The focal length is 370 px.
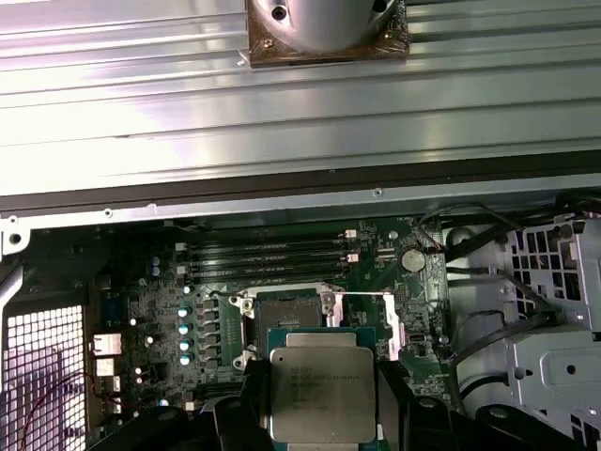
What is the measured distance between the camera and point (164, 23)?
382 mm

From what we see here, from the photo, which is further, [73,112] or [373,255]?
[73,112]

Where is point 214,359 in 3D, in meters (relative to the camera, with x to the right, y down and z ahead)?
(-0.075, 0.113, 0.324)

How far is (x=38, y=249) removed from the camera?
0.214 meters

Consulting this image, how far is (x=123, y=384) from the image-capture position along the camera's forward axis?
12.44 inches

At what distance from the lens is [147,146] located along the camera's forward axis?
1.219 ft

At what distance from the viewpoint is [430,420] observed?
0.094 m

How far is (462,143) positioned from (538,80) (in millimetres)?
103

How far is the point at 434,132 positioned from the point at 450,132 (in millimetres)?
16

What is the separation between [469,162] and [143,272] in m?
0.281

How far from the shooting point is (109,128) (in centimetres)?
37.4

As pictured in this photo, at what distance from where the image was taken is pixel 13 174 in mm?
373

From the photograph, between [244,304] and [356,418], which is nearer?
[356,418]

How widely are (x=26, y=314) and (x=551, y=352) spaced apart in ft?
1.131

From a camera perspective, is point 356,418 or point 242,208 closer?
point 356,418

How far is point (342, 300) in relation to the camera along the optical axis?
32.8cm

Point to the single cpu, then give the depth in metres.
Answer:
(324, 395), 0.150 metres

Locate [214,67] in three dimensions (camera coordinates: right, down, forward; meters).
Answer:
(-0.088, -0.167, 0.377)
